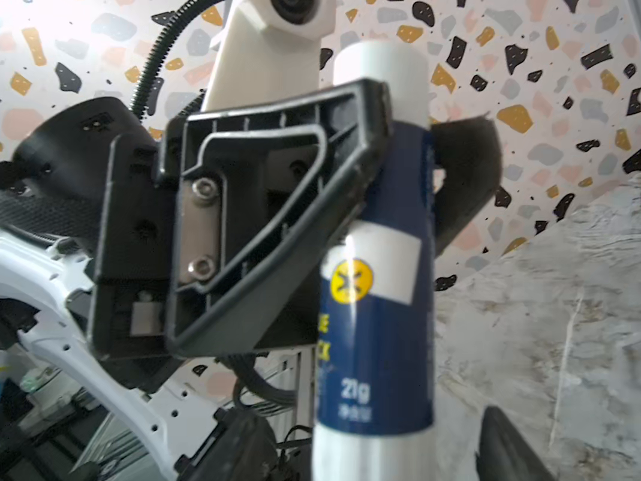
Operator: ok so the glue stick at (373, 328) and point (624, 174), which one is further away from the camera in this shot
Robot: That would be point (624, 174).
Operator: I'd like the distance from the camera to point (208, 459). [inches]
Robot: Somewhere near 3.3 in.
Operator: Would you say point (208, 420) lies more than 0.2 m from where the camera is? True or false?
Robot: True
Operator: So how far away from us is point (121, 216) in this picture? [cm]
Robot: Maybe 12.7 cm.
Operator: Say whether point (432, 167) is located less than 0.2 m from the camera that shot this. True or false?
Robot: True
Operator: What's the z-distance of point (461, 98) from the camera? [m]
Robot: I'd say 0.629 m.
